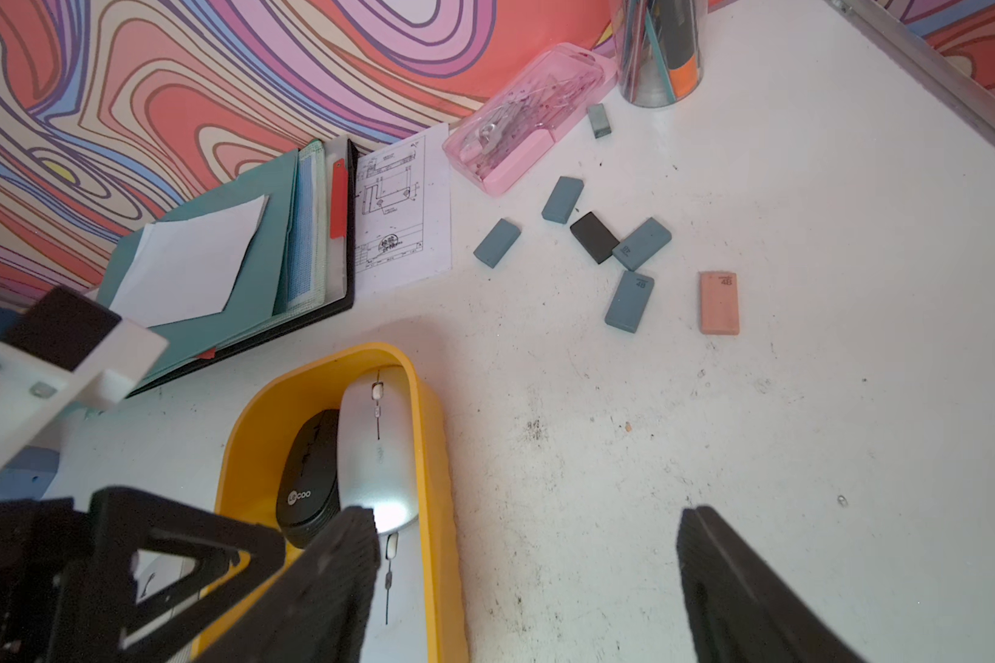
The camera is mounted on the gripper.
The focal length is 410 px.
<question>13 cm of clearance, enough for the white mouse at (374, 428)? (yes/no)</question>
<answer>Yes.</answer>
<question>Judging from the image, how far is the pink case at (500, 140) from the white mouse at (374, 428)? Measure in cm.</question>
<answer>About 31.1 cm.</answer>
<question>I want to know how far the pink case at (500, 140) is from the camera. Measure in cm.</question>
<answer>About 45.9 cm.</answer>
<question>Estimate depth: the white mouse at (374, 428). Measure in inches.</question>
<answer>About 11.7 in.</answer>
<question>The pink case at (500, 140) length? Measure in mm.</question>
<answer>About 203 mm.</answer>
